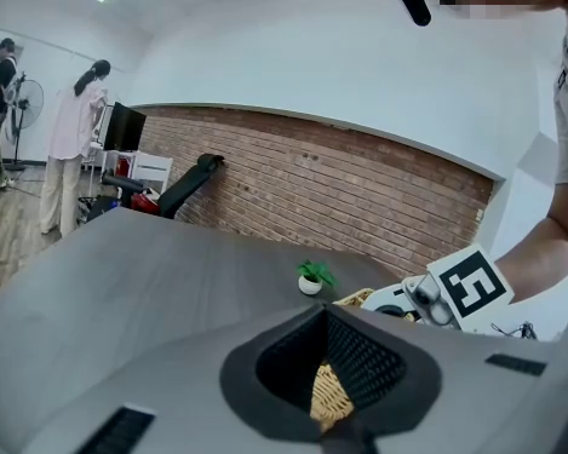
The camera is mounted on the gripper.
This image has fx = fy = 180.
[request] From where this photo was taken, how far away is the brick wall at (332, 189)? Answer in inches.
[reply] About 41.3 in
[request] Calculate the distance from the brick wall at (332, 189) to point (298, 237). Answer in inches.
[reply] About 15.1 in
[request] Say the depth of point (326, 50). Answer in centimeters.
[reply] About 83.7 cm
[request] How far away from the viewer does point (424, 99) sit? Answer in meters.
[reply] About 0.618 m
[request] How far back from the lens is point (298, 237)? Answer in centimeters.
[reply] About 119.2 cm
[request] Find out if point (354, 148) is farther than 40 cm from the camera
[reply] Yep
